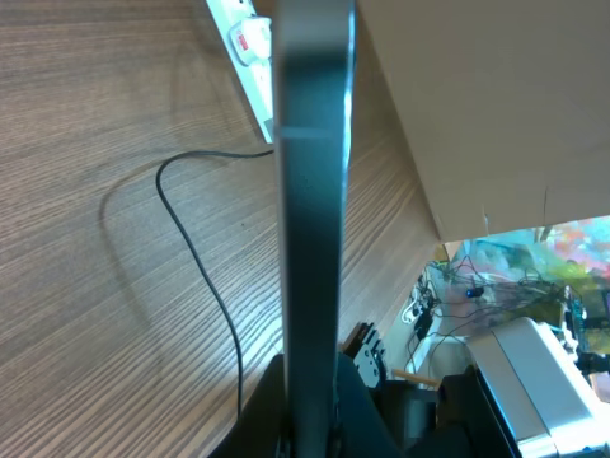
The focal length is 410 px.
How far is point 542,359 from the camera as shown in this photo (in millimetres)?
129

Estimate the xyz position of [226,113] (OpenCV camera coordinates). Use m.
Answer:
(-0.096, -0.141, 0.509)

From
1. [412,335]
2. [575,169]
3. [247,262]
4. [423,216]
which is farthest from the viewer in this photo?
[412,335]

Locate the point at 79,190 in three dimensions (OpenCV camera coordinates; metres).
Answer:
(-0.197, -0.034, 0.363)

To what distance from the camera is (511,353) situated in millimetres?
135

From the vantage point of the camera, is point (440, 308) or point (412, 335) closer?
point (412, 335)

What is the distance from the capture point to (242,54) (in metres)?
0.50

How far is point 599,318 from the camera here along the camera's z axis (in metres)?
2.08

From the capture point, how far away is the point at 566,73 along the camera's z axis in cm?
68.5

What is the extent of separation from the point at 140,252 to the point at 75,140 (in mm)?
115

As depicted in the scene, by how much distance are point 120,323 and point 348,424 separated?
0.36 meters

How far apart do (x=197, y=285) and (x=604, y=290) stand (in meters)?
2.35

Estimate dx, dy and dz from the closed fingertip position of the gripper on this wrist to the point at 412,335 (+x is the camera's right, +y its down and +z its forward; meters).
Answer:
(0.639, 0.598, 2.339)

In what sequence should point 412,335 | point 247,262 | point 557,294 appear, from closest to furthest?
point 247,262 → point 557,294 → point 412,335

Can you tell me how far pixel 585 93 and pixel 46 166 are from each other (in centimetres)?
79.1

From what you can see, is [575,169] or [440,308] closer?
[575,169]

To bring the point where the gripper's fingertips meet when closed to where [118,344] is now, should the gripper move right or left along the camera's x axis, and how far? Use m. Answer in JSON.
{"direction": "left", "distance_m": 0.167}

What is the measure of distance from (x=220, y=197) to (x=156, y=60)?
161 mm

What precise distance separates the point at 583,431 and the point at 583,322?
8.063 ft

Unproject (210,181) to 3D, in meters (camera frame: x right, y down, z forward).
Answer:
(-0.108, -0.054, 0.473)

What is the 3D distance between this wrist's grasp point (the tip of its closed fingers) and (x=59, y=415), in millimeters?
322

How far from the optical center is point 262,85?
53.0cm

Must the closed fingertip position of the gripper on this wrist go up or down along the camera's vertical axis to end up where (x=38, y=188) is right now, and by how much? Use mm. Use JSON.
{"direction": "up", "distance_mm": 67}

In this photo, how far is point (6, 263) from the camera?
315 mm

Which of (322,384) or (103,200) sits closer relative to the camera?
(322,384)

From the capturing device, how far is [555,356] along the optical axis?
0.13 meters

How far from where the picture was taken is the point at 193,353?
42.4cm
